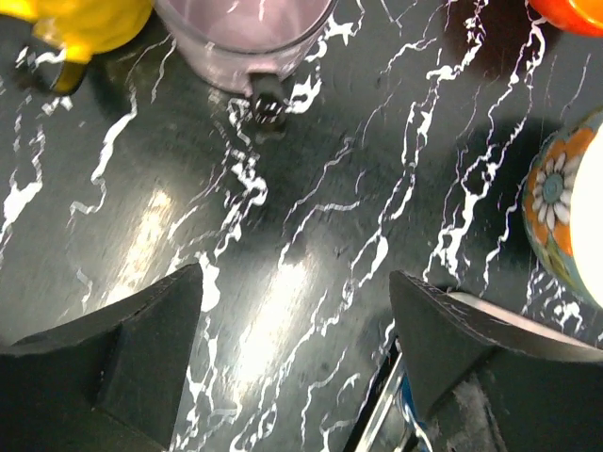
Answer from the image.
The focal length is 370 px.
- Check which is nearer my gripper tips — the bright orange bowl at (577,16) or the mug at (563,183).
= mug
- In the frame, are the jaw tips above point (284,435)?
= yes
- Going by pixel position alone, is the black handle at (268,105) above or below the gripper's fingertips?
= above
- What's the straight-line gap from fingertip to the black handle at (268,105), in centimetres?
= 8.2
